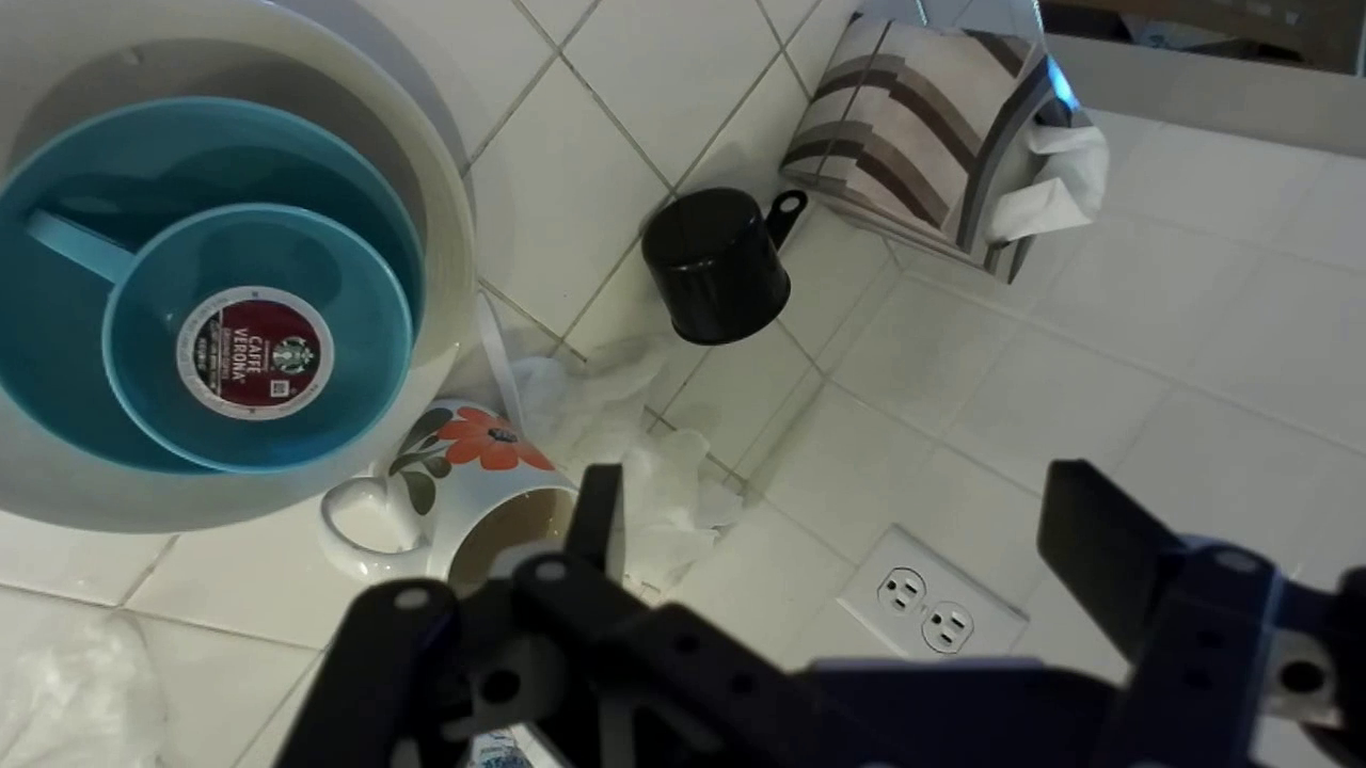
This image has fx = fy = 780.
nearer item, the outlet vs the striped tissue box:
the striped tissue box
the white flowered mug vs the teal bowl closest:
the teal bowl
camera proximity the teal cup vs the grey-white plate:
the teal cup
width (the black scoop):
8 centimeters
